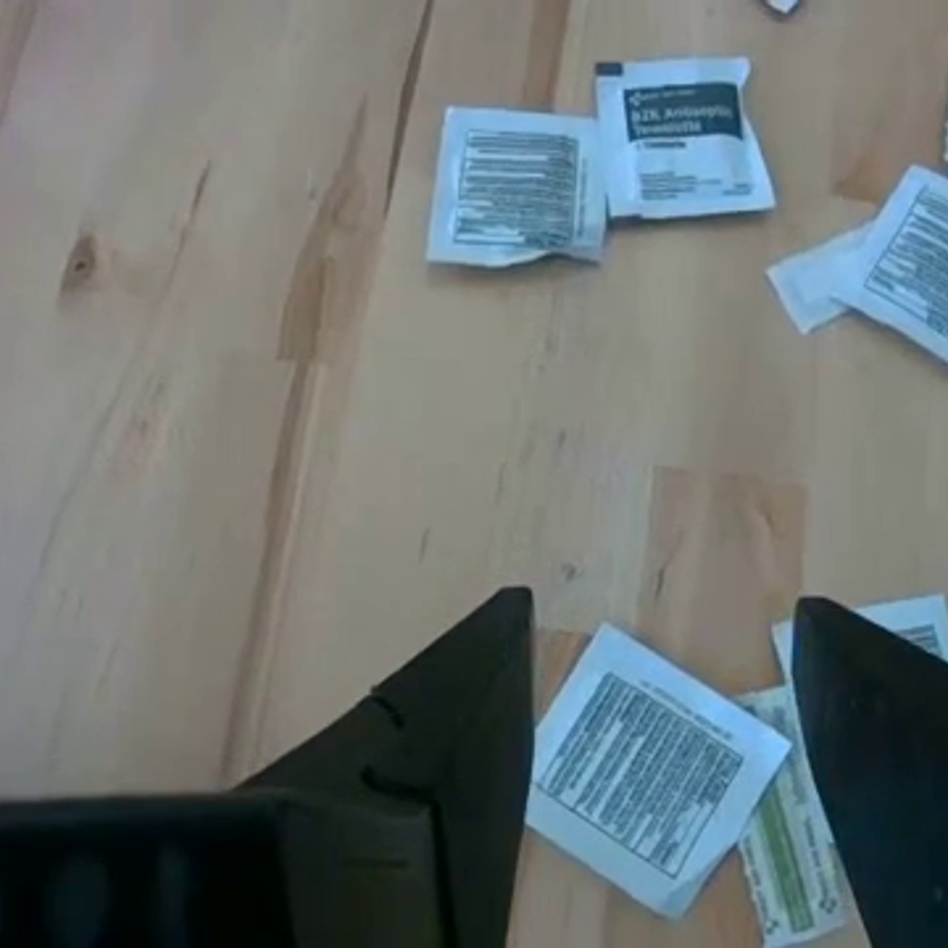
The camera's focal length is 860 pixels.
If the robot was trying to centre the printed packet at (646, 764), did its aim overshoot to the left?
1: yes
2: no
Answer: 1
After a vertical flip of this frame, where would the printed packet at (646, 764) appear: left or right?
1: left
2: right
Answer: 2
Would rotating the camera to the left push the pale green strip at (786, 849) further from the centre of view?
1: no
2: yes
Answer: 2
